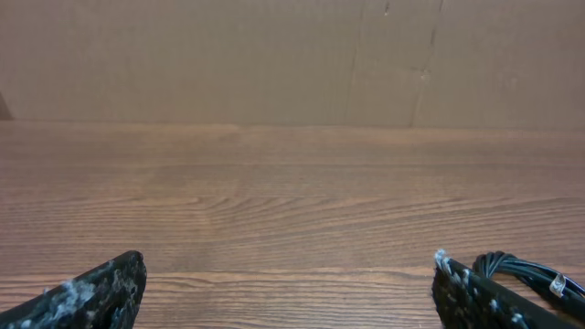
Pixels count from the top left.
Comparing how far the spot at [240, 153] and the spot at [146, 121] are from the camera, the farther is the spot at [146, 121].
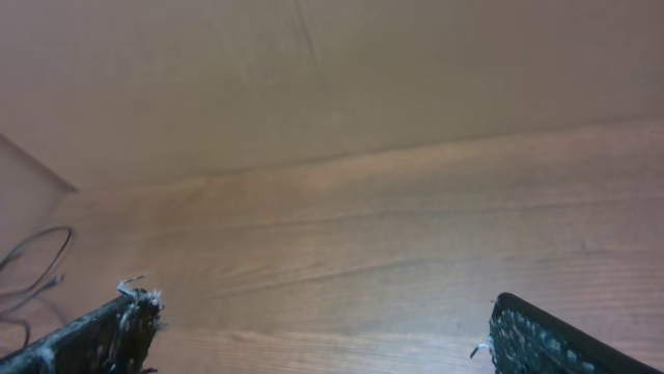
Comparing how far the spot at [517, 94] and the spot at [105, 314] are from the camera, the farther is the spot at [517, 94].
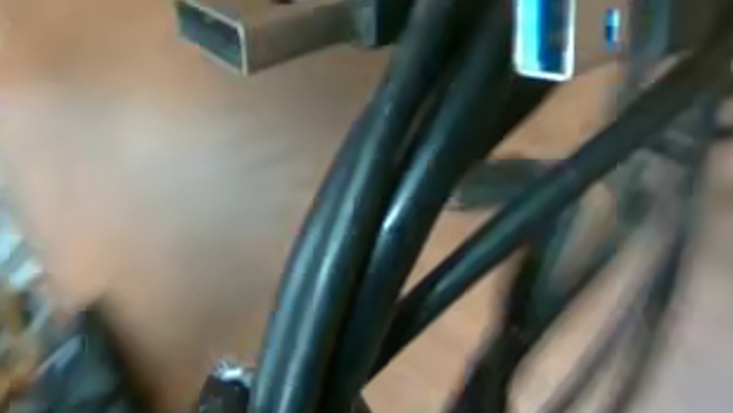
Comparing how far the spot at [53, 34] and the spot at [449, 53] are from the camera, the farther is the spot at [53, 34].
